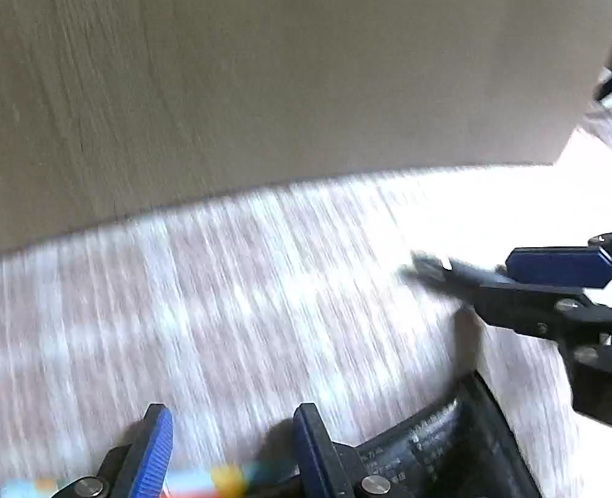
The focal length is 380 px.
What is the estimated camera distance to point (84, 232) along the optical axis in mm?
137

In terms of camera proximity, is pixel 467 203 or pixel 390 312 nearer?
pixel 390 312

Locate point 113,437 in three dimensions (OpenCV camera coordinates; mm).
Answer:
(-65, 64, 104)

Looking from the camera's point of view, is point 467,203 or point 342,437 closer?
point 342,437

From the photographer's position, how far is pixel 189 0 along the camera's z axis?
8.6 centimetres

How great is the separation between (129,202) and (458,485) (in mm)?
166

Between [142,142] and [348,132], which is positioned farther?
[348,132]

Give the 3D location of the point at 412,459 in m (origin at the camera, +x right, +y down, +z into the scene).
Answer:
(0.039, 0.068, 0.109)

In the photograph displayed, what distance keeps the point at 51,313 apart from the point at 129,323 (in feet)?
0.113

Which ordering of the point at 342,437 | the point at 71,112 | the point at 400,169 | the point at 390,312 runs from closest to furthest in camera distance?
the point at 71,112 < the point at 342,437 < the point at 390,312 < the point at 400,169

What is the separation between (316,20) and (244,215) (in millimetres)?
83

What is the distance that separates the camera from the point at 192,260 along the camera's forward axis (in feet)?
0.459

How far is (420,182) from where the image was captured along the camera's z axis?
180mm

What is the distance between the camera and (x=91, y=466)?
0.320 feet

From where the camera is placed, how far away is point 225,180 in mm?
152

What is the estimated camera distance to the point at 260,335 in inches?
5.15

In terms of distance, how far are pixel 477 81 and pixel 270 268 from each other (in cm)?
13.1

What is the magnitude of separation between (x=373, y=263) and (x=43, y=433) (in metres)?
0.146

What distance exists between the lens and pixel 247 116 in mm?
130

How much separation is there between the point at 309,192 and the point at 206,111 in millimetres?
60

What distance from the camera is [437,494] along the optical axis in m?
0.104

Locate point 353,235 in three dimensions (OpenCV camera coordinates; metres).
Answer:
(0.020, -0.006, 0.158)

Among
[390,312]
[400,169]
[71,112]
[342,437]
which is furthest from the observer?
[400,169]
